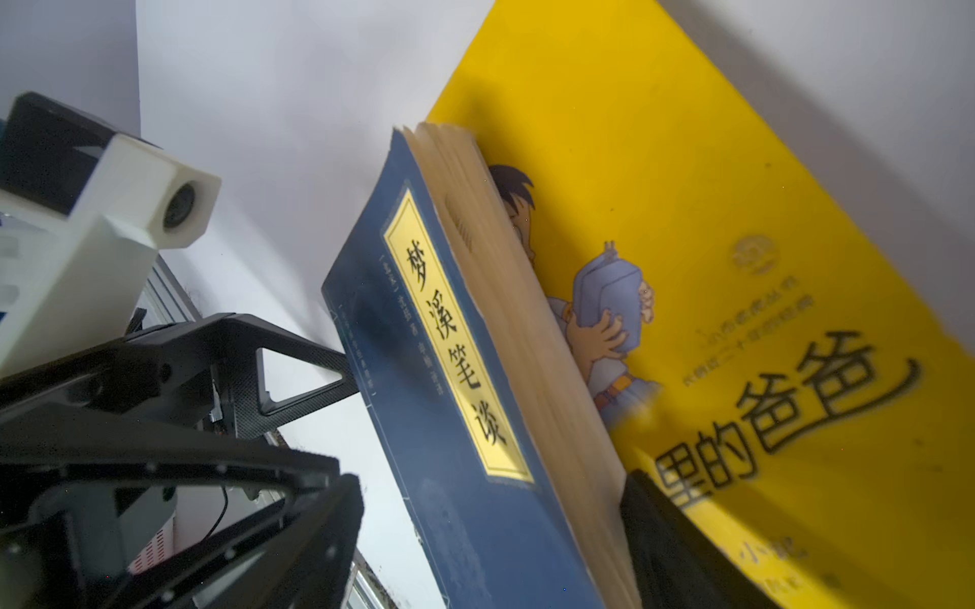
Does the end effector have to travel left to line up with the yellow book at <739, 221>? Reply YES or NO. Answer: NO
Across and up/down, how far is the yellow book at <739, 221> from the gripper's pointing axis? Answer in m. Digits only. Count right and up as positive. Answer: (0.061, 0.066)
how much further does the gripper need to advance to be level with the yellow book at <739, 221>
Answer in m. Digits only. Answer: 0.020
